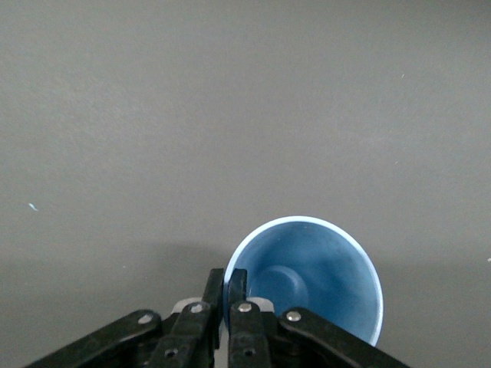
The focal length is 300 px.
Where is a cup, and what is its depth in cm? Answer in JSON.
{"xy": [304, 262], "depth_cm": 20.3}
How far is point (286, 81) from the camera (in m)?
0.287
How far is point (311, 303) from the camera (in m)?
0.208
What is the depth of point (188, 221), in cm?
27.3
